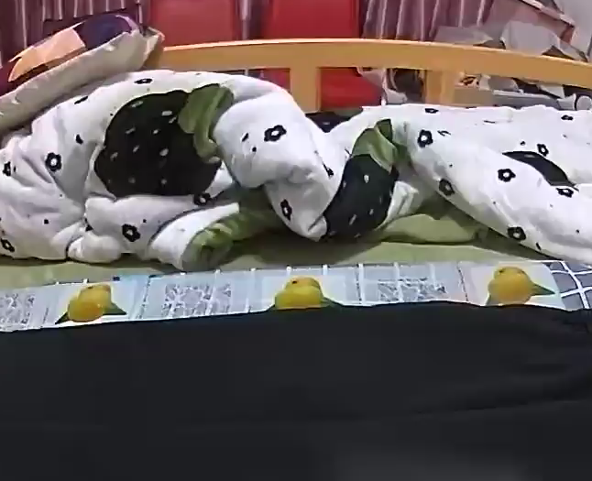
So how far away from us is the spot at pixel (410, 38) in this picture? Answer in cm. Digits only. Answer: 240.7
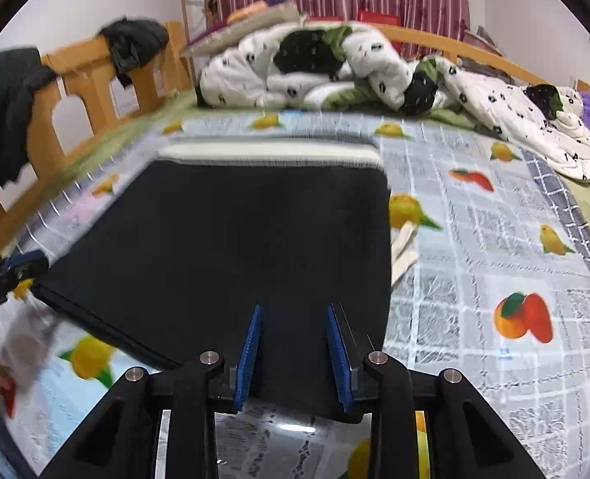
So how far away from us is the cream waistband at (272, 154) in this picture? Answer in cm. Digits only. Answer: 24.5
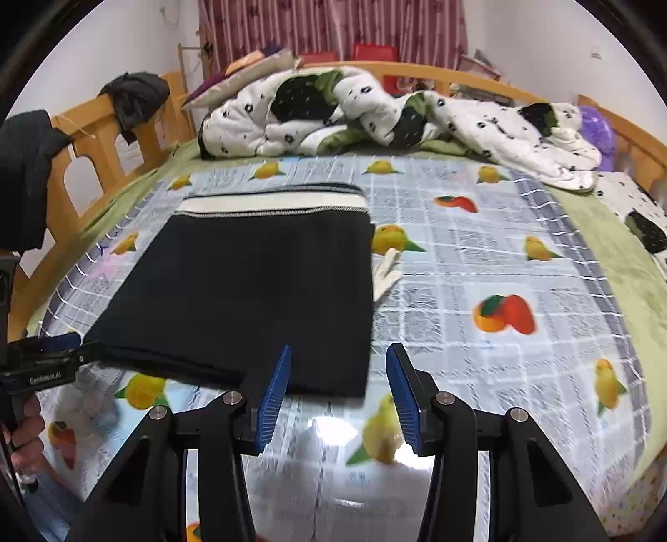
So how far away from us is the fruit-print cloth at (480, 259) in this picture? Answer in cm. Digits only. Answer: 30.0
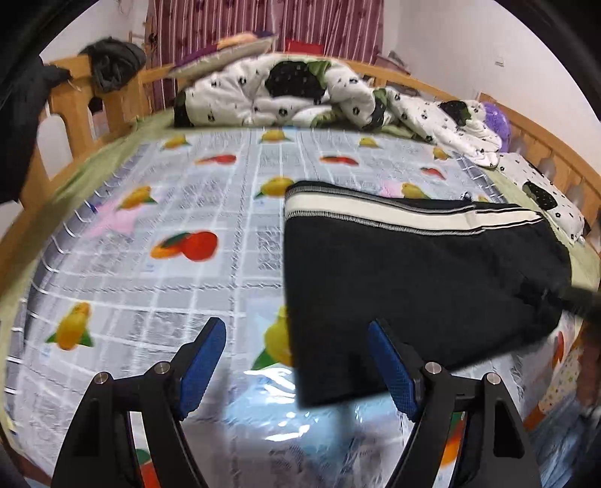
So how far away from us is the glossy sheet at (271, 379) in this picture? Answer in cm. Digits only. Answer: 15.2
